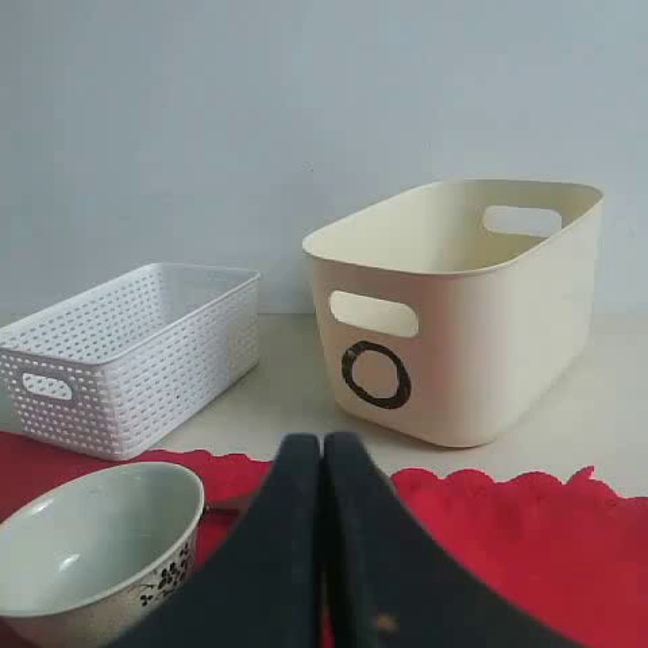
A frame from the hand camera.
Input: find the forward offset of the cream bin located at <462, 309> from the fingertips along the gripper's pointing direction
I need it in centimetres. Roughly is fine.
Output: 29 centimetres
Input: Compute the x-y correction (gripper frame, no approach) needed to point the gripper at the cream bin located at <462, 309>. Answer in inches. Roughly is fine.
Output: 4 inches right, then 3 inches down
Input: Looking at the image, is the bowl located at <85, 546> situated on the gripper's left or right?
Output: left
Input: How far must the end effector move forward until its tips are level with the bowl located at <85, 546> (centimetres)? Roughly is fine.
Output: 23 centimetres
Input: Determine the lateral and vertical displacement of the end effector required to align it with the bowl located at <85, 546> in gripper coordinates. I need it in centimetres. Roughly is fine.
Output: 14 centimetres left, then 21 centimetres down
